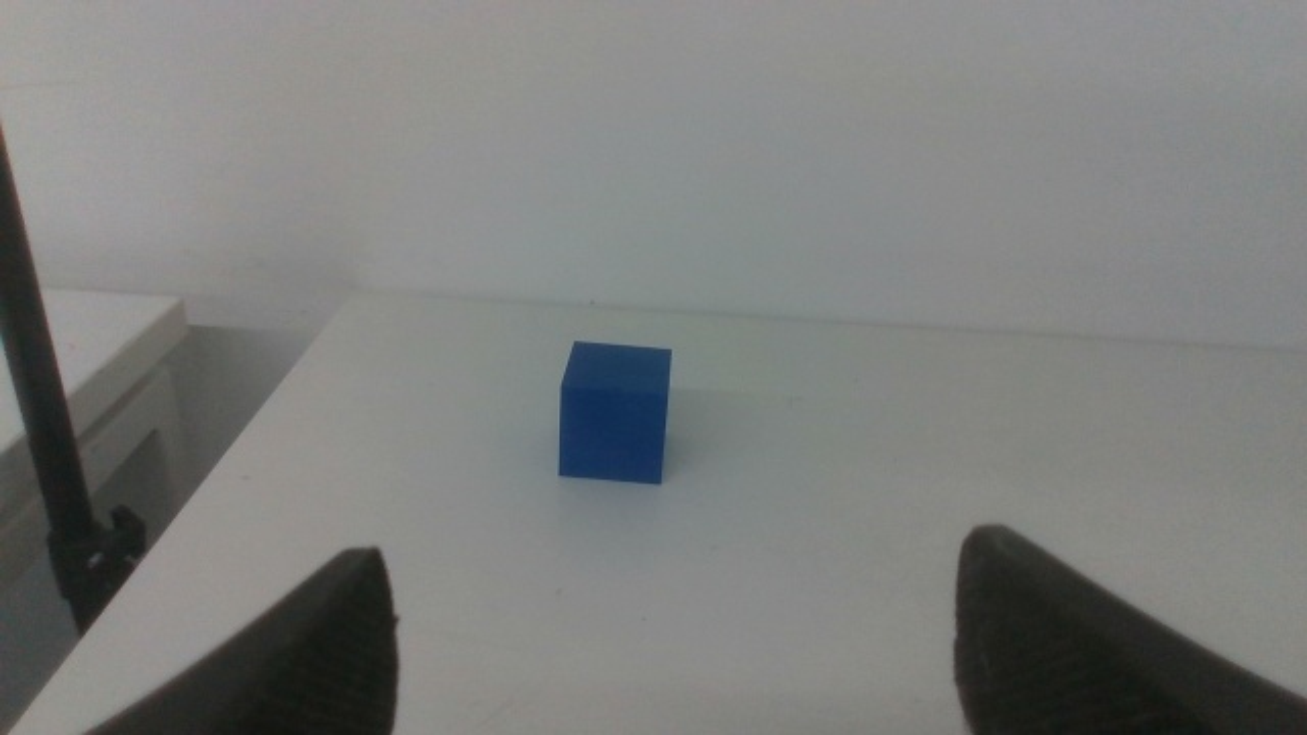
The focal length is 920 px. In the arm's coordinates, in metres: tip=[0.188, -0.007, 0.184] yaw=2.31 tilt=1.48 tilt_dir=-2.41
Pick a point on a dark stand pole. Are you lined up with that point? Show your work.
Dark stand pole: at (43, 442)
Going straight down, the gripper lands: below the image
Gap right in the image ≈ -0.276 m
Gap up in the image ≈ 0.281 m
Image right, in the arm's axes = (cos(yaw), sin(yaw)) = (cos(2.31), sin(2.31)) = (-0.674, 0.739)
Image up, in the arm's axes = (-sin(yaw), cos(yaw)) = (-0.739, -0.674)
Move = gap right × image right + gap up × image up = -0.276 × (-0.674, 0.739) + 0.281 × (-0.739, -0.674) = (-0.022, -0.393) m
Target = tip + move = (0.188, -0.007) + (-0.022, -0.393) = (0.166, -0.400) m
Length of the move = √((-0.022)² + (-0.393)²) = 0.394 m
Lined up (within 0.02 m)? 0.394 ≥ 0.02, so no
